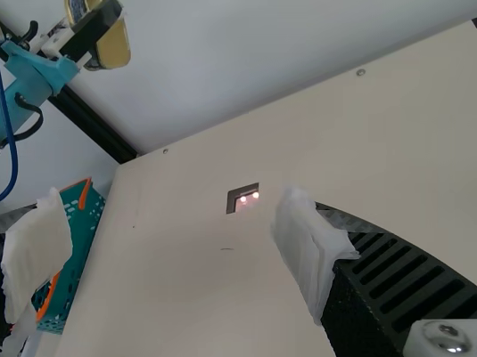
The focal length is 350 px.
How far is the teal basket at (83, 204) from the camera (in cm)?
82.3
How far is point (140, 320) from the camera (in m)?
0.599
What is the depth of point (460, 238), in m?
0.385
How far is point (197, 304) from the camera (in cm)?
54.8
